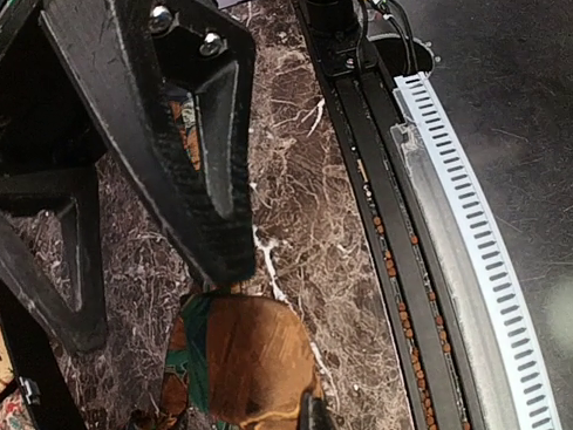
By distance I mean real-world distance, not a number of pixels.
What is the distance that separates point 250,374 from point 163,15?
3.36 inches

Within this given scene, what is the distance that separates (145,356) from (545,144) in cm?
48.3

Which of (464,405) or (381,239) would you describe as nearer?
(464,405)

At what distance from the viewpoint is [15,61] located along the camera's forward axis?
82mm

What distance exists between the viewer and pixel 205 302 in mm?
107

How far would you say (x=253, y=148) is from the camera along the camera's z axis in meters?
0.46

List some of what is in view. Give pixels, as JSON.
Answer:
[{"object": "camouflage tie", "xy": [250, 353]}]

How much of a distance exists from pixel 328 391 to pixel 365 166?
0.23 metres

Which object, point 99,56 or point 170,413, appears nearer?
point 99,56

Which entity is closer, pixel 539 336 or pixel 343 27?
pixel 539 336

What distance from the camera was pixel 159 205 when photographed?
79 millimetres

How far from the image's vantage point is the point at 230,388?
90 mm

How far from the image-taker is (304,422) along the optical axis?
7.9cm

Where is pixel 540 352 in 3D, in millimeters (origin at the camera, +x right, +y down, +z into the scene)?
(225, 123, 294)

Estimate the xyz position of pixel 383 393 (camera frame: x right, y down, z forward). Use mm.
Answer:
(84, 154, 319)

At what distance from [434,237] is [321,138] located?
0.17m

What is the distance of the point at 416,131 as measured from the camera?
0.42m

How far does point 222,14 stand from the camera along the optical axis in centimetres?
10.2
